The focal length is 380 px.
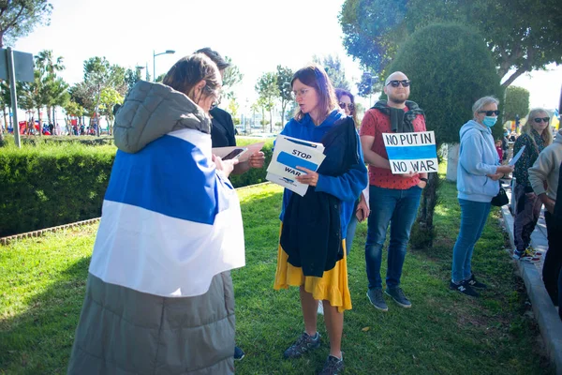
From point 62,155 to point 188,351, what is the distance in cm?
575

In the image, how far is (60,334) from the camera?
3178 mm

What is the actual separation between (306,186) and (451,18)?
1183 centimetres

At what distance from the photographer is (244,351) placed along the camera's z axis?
10.2 feet

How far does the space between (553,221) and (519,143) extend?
6.21ft

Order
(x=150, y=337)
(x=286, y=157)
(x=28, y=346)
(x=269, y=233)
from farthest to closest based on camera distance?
(x=269, y=233) → (x=28, y=346) → (x=286, y=157) → (x=150, y=337)

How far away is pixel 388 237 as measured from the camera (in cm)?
648

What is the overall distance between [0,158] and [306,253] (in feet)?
17.0

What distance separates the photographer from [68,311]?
3.57 meters

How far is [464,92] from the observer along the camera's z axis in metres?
5.31

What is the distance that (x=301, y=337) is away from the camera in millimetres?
3070

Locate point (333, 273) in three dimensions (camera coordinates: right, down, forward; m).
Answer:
(0.38, 0.61, 2.69)

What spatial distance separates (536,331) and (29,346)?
4.40m

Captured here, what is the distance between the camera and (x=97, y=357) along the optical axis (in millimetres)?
1694

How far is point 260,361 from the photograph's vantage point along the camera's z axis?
9.66 feet

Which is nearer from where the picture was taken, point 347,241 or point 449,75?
point 347,241

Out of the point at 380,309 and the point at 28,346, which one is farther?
the point at 380,309

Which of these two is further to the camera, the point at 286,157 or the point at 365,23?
the point at 365,23

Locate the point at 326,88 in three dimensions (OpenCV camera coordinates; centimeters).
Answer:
(32, -70, 266)

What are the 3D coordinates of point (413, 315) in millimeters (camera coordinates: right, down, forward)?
(1324, 1278, 3775)

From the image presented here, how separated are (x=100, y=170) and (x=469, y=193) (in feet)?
20.0

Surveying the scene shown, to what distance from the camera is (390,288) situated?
13.3 feet

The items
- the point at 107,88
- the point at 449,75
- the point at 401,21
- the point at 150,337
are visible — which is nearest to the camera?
the point at 150,337
